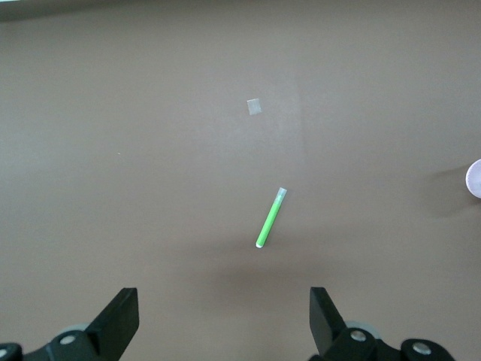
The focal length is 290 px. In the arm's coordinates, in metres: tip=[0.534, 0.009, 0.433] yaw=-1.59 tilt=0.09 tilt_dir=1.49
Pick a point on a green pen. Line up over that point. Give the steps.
Green pen: pixel (270, 216)
Where the gripper would land: (257, 196)
Offset right in the picture ≈ 0.027 m
Offset up in the picture ≈ -0.041 m
Picture right, in the arm's axes = (cos(yaw), sin(yaw)) = (cos(-1.59), sin(-1.59)) = (-0.019, -1.000)
Picture up, in the arm's axes = (-sin(yaw), cos(yaw)) = (1.000, -0.019)
Move = offset right * picture right + offset up * picture up = 0.027 * (-0.019, -1.000) + (-0.041) * (1.000, -0.019) = (-0.042, -0.026) m
Target = tip + move = (0.534, 0.009) + (-0.042, -0.026) = (0.492, -0.017) m
Distance to move = sqrt((-0.042)^2 + (-0.026)^2) = 0.049 m
Lined up before moving (within 0.02 m)? 0.049 >= 0.02, so no
